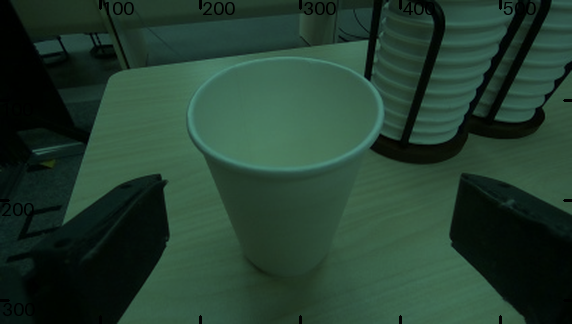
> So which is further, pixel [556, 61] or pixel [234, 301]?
Pixel [556, 61].
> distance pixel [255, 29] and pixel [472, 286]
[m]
2.290 m.
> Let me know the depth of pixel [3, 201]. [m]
0.887 m.
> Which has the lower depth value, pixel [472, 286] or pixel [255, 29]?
Pixel [472, 286].
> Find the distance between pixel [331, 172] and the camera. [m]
0.104 m.
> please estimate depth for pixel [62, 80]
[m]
1.451 m.
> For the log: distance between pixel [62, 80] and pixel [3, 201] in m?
0.814 m.
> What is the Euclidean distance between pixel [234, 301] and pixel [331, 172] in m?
0.104 m.
